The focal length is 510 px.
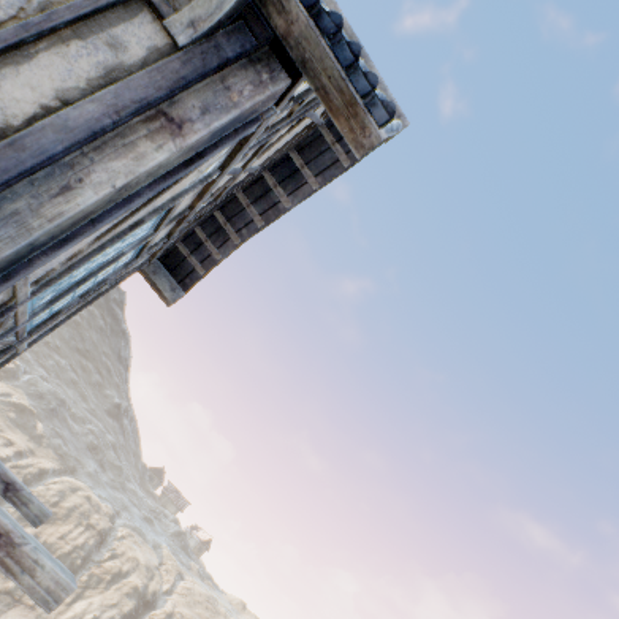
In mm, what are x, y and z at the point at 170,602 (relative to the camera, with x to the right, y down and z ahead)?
(-15028, 31598, 50358)

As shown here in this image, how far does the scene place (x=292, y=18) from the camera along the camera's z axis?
3071 mm

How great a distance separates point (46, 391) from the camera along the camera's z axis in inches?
2683

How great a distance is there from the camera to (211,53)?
3081 mm

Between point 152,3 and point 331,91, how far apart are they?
1063mm

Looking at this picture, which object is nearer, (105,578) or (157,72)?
(157,72)

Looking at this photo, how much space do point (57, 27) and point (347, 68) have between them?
1.52m

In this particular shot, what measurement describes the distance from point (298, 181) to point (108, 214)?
4202mm

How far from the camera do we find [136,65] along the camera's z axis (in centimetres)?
288

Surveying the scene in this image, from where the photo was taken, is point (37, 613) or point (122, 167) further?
point (37, 613)

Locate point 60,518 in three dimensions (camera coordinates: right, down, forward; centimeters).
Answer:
(-2429, 2052, 4653)

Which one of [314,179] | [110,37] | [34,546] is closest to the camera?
[34,546]

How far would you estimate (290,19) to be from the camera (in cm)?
308

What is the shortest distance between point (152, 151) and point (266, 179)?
4.05 m

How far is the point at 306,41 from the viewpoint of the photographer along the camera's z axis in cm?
310

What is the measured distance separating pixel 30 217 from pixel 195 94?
1.19 metres

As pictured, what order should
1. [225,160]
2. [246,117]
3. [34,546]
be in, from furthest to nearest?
[225,160]
[246,117]
[34,546]

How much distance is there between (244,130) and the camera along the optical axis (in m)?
3.51

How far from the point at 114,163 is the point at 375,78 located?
5.04 feet

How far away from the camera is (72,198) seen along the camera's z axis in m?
2.60

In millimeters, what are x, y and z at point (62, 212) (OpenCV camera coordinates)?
(-1222, -455, 2558)

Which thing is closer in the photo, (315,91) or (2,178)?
(2,178)

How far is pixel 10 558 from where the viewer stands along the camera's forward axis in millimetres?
2557
